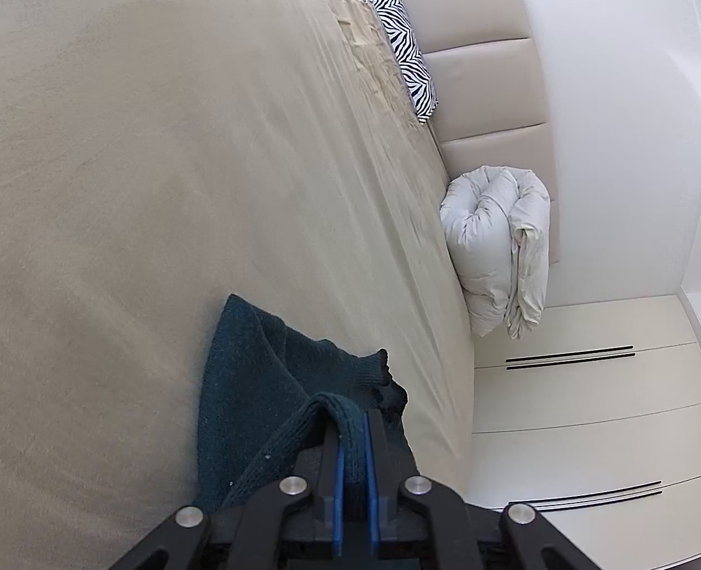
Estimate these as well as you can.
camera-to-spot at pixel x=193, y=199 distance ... 16.6 cm
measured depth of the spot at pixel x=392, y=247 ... 49.4 cm
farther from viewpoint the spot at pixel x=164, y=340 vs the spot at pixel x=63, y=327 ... the spot at pixel x=164, y=340
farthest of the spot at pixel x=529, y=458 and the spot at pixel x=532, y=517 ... the spot at pixel x=529, y=458
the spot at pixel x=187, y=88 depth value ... 16.4 cm
